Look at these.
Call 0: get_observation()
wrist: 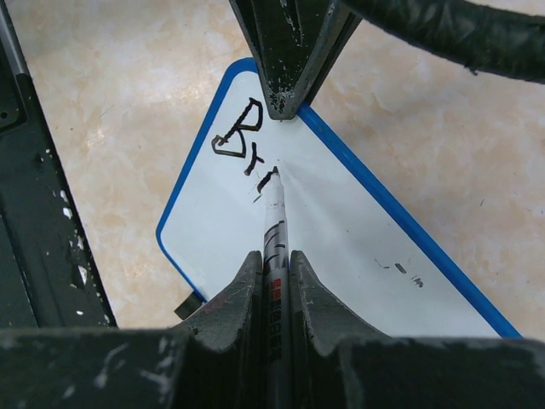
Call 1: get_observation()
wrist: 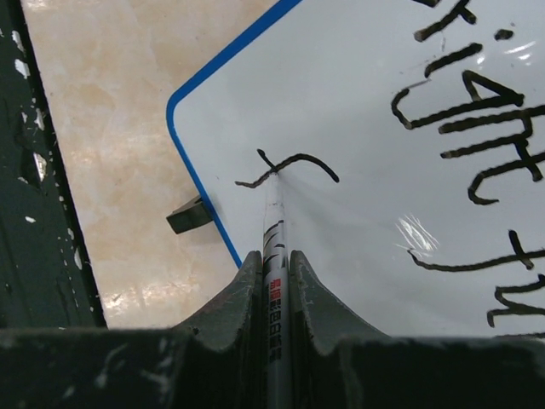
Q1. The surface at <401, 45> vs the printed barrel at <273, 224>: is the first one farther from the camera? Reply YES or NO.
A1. NO

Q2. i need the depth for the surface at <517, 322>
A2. About 5.4in

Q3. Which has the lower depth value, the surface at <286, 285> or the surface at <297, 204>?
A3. The surface at <286, 285>

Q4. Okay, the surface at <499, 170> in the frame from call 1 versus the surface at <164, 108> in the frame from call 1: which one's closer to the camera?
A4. The surface at <499, 170> in the frame from call 1

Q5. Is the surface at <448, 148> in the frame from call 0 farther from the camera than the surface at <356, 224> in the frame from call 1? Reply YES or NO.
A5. YES

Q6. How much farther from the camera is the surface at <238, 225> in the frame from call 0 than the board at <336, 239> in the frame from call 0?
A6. About 1.8in

